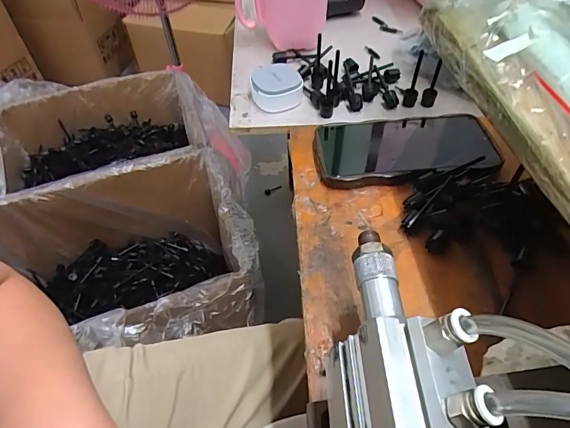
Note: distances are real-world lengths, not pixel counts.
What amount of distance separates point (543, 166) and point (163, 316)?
0.52m

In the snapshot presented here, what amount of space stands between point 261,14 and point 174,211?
0.47 m

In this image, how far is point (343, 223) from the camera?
0.34 m

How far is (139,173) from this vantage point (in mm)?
763

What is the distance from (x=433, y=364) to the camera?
0.572ft

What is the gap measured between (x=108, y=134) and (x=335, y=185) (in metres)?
0.80

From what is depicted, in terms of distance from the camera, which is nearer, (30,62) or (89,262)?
(89,262)

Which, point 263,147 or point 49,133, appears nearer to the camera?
point 49,133

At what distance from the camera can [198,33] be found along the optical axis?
1.32m

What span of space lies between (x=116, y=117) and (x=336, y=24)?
2.236 feet

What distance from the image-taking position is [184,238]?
3.009 feet

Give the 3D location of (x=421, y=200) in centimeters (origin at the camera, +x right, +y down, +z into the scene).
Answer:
(11.3, -1.1, 33.4)

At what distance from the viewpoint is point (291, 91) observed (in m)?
0.43

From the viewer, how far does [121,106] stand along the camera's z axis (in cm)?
100.8

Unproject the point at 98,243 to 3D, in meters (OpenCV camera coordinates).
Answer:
(-0.399, 0.064, 0.866)

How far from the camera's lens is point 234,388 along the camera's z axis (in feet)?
1.33

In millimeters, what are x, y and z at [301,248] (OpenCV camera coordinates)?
(13, 28, 327)

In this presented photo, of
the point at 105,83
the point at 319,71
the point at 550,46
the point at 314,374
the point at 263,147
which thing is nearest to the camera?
the point at 550,46

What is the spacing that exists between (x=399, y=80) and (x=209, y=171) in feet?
1.39

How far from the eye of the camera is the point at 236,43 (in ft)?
1.72

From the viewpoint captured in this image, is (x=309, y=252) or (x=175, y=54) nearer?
(x=309, y=252)

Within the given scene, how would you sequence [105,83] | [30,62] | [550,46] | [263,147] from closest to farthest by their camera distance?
[550,46]
[105,83]
[263,147]
[30,62]

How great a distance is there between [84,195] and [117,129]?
0.28 meters
